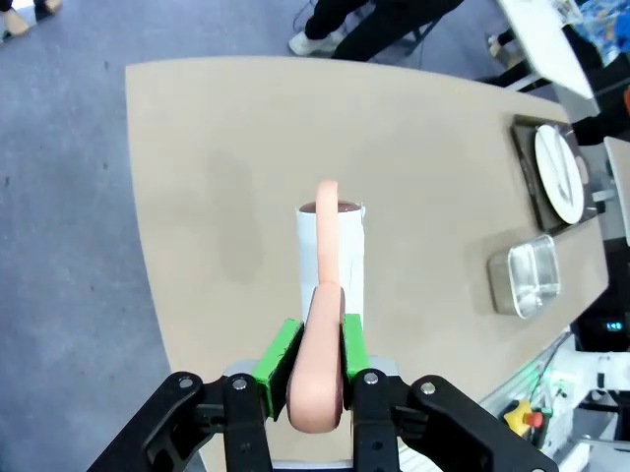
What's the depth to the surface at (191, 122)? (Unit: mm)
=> about 402 millimeters
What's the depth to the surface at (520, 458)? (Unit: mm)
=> about 68 millimeters
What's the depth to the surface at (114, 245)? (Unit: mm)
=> about 1053 millimeters
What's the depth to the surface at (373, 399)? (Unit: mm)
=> about 96 millimeters
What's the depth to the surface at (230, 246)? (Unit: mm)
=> about 402 millimeters
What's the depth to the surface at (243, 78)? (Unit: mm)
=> about 440 millimeters
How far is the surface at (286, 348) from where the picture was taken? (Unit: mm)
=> about 133 millimeters
